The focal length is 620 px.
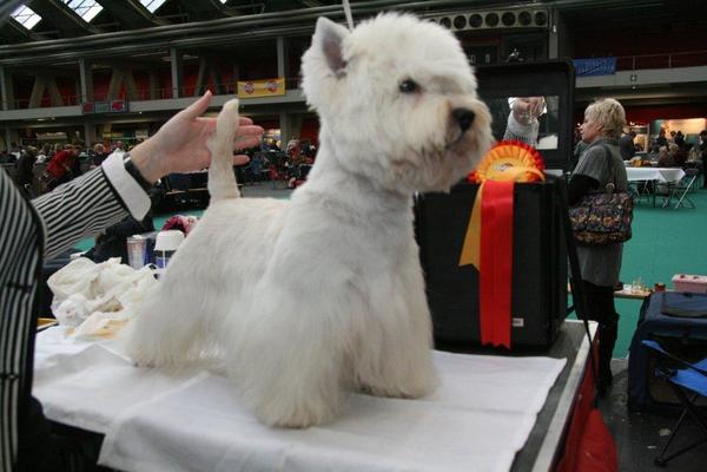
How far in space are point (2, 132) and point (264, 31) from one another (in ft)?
46.9

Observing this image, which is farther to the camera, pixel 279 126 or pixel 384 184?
pixel 279 126

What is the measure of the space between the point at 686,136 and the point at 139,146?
828 inches

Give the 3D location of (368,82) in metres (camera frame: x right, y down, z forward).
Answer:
(0.02, -0.23, 0.91)

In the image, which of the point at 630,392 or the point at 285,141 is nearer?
the point at 630,392

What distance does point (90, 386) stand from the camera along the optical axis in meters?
1.21

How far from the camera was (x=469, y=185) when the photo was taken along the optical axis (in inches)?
56.2

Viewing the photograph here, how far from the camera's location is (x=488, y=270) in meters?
1.42

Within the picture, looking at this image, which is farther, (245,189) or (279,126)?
(279,126)

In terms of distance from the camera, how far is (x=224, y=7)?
66.3ft

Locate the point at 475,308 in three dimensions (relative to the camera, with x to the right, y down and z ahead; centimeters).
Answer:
(29, 17, 147)

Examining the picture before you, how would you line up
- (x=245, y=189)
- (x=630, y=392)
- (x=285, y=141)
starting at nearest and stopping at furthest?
(x=630, y=392) → (x=245, y=189) → (x=285, y=141)

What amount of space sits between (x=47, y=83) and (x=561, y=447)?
2908 cm

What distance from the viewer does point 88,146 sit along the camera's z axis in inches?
957

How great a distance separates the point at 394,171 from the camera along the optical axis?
3.04 feet

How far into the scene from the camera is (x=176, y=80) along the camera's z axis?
21688mm

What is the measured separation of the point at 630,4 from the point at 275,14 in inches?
402

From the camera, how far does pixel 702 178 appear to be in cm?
1435

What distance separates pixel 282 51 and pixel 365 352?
20.1 meters

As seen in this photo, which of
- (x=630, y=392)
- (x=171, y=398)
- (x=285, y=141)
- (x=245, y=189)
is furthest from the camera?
(x=285, y=141)

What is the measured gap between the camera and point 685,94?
18.1 m

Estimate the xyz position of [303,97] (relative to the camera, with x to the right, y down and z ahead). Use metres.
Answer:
(-0.08, -0.23, 1.02)

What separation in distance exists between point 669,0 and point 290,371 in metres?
19.8
